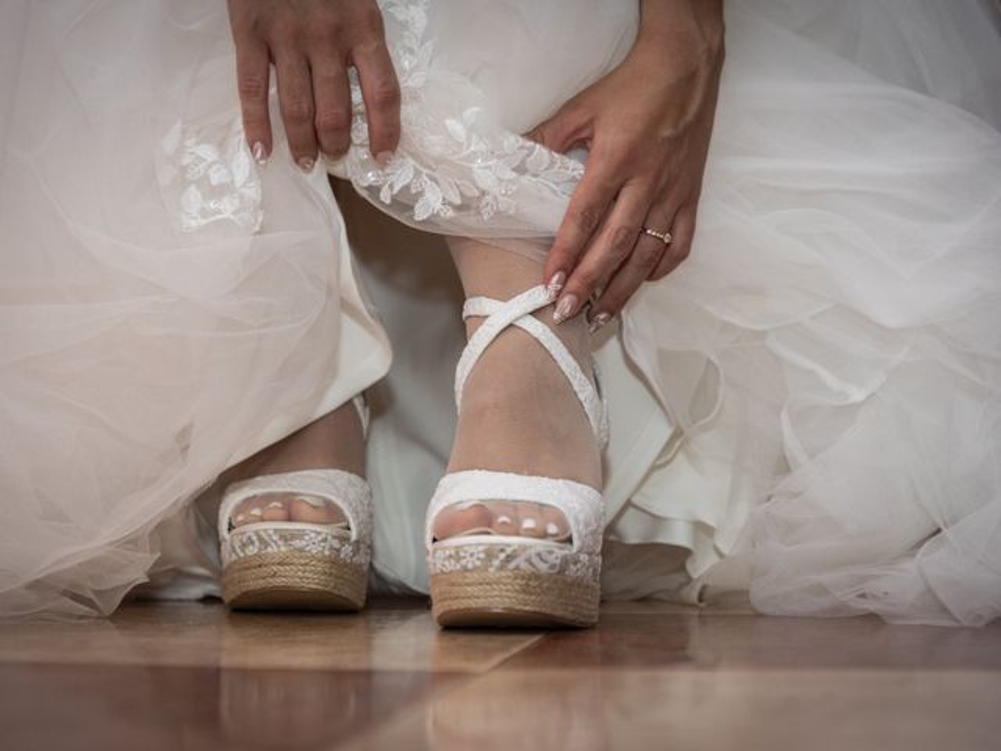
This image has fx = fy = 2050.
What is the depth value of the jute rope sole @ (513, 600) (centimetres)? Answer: 113.0 cm
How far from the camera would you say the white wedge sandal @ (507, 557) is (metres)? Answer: 1.135 m
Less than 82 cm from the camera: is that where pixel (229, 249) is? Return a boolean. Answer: false
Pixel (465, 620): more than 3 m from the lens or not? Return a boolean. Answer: false
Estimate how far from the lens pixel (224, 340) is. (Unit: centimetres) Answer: 125.1 cm
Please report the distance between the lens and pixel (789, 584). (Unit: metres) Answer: 1.273 m
